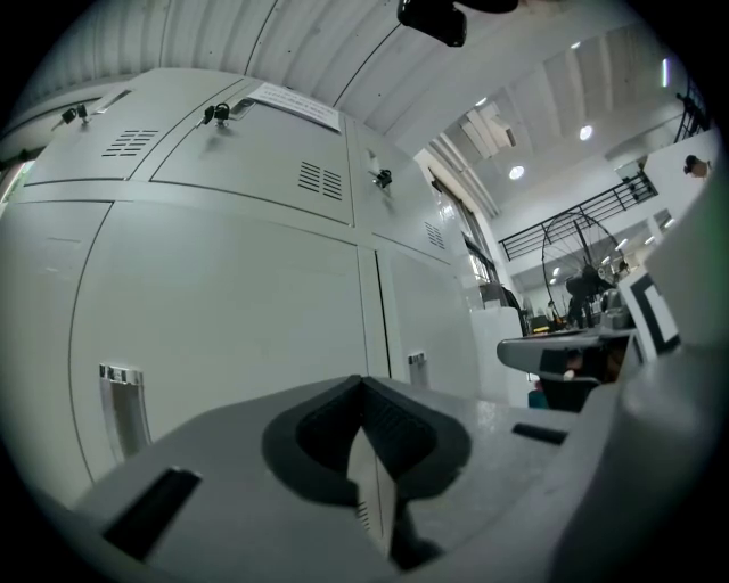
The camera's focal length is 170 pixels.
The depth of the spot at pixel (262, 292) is 141 millimetres.
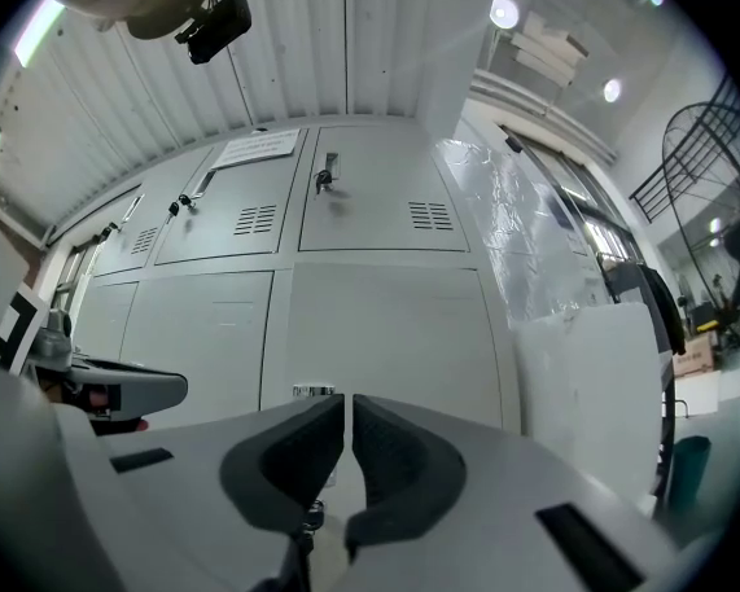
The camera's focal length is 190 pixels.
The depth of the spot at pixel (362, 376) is 209 millimetres.
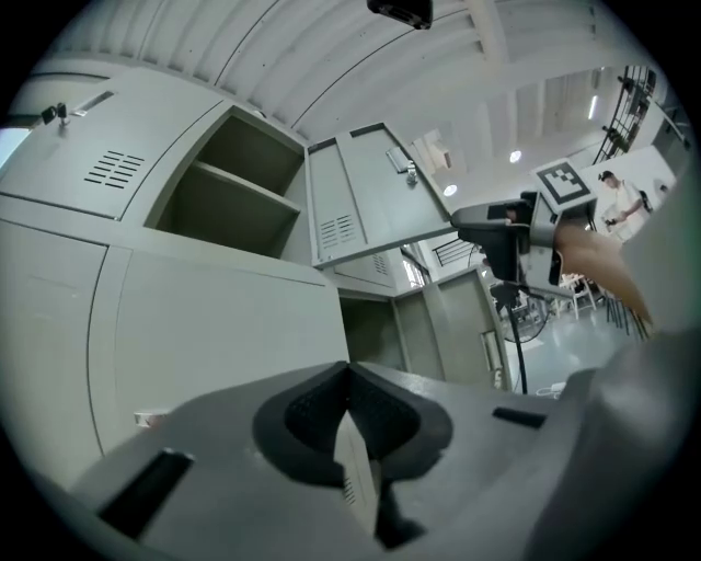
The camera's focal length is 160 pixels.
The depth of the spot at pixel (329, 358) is 231 millimetres.
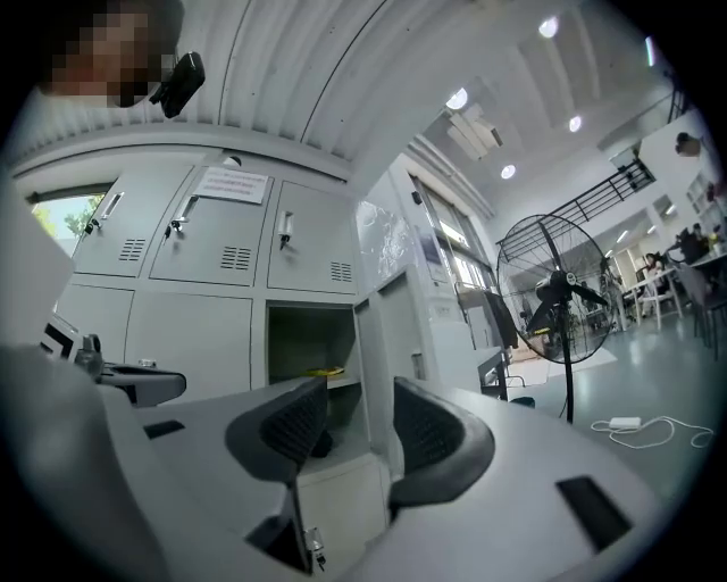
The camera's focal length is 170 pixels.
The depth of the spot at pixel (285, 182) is 517 millimetres.
